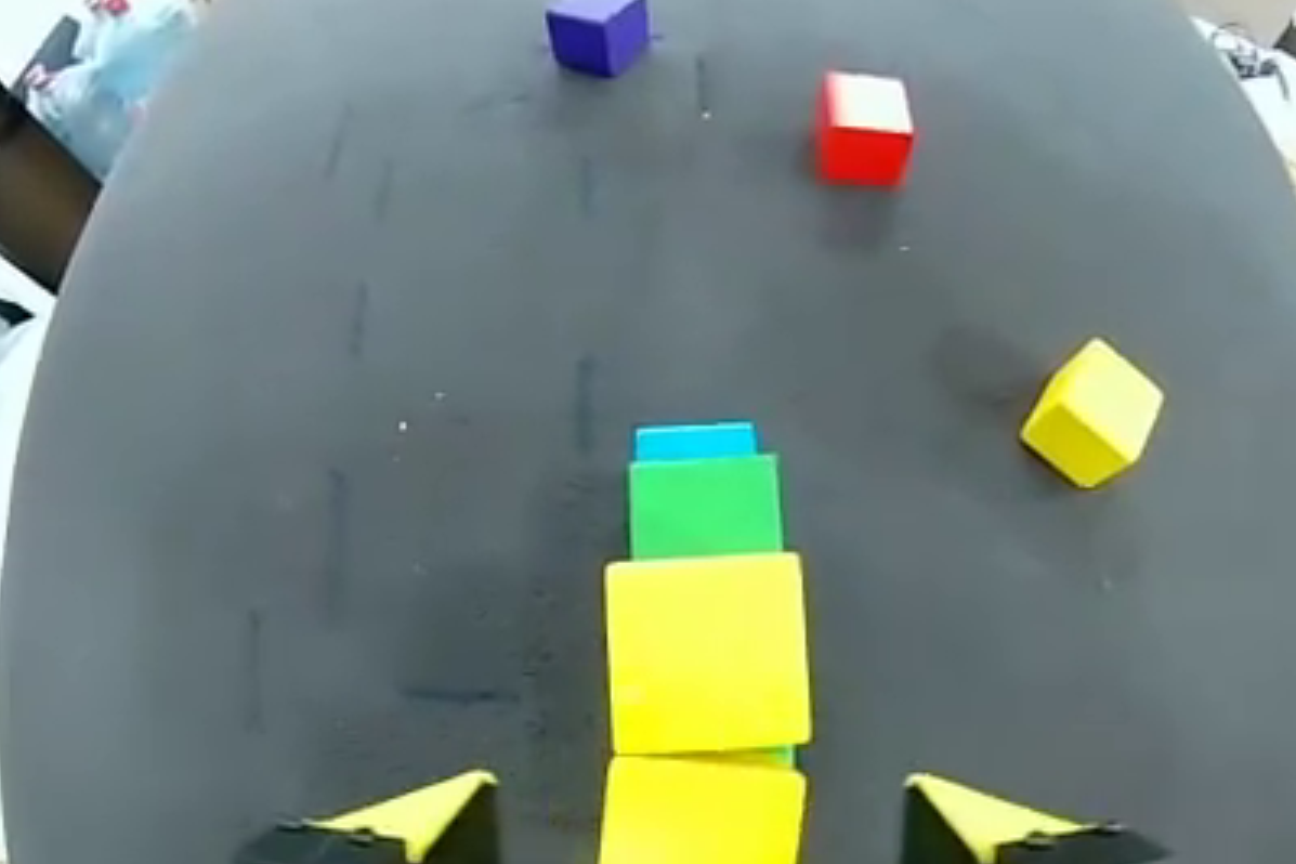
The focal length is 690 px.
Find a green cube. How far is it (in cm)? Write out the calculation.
Position in the image: (706, 505)
Edge pixels: (632, 512), (778, 503)
Size in the image = √((778 − 632)² + (512 − 503)²) = 146 px
Actual size ≈ 3.0 cm
Distance = focal length × actual size ÷ size in the image = 690 × 3.0 ÷ 146 = 14.2 cm
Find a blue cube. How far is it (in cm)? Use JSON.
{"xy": [693, 440], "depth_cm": 17.2}
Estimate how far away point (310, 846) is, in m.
0.070
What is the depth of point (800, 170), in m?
0.229
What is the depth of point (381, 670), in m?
0.191
